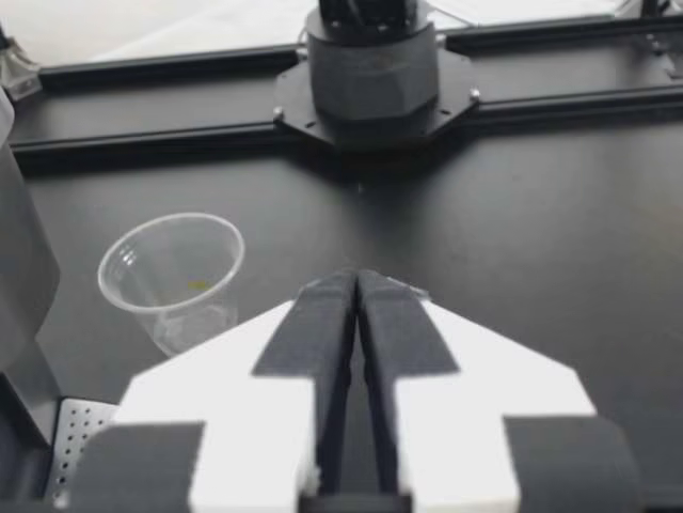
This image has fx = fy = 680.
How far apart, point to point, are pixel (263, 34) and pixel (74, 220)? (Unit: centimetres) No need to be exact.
Roughly 37 centimetres.
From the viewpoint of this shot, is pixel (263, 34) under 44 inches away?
Yes.
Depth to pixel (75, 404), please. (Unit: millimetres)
Roughly 408 millimetres.
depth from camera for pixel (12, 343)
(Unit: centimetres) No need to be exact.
Roughly 22 centimetres.
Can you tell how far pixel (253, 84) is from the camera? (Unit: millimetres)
Roughly 740 millimetres.
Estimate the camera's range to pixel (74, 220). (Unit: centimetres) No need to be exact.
Roughly 59 centimetres.
